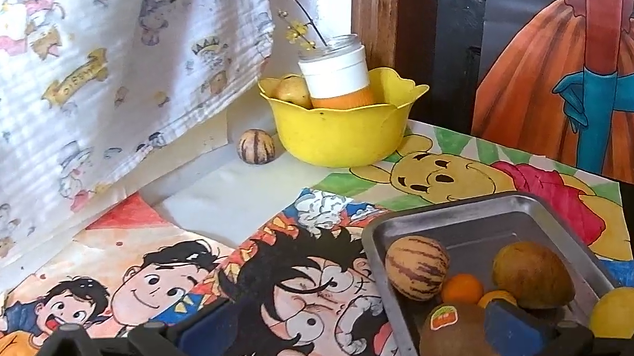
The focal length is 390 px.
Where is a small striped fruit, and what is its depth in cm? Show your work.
Pixel: (416, 261)
Endpoints: (386, 257), (446, 277)
Size in pixels = sqrt((446 - 386)**2 + (277 - 257)**2) = 63 px
Actual size ~ 4.9 cm
Distance from the camera = focal length * actual size / size in pixels = 390 * 4.9 / 63 = 30.3 cm
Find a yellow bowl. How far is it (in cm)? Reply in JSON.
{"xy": [335, 138], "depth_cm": 44.3}
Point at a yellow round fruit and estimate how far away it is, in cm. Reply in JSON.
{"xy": [622, 310], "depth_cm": 22.0}
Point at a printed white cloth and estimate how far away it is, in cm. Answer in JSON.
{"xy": [105, 11], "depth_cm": 24.4}
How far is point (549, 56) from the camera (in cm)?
65.5
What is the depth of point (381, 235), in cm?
37.6
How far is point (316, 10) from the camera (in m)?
0.583
